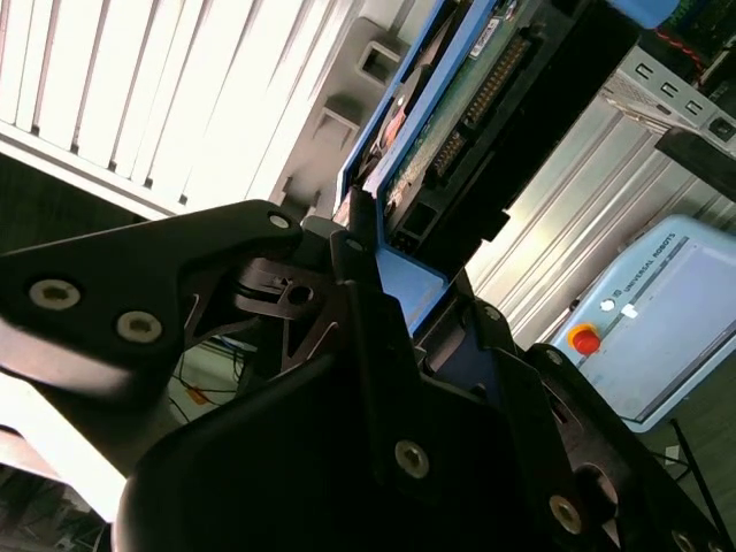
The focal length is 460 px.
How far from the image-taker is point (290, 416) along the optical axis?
72 mm

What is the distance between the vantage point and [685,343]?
1.860 feet

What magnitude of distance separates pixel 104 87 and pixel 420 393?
19.55 inches

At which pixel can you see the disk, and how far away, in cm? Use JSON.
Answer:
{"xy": [460, 97], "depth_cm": 12.7}

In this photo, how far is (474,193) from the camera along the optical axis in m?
0.13

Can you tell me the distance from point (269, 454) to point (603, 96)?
18.98 inches

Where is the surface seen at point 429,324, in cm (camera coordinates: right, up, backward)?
(1.9, -1.6, -14.2)

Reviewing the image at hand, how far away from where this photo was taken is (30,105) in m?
0.46

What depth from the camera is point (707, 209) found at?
1.656 ft

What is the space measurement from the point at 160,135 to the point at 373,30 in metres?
0.24

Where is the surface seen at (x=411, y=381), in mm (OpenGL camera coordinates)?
(8, -20, -83)

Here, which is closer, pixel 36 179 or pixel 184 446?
pixel 184 446

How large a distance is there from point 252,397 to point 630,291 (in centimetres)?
54.6

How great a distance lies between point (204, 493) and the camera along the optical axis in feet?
0.18

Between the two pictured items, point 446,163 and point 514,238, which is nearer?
point 446,163

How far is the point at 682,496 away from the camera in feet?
0.32

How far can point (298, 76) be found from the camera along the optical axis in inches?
17.25

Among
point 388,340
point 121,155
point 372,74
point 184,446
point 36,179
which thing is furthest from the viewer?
point 36,179
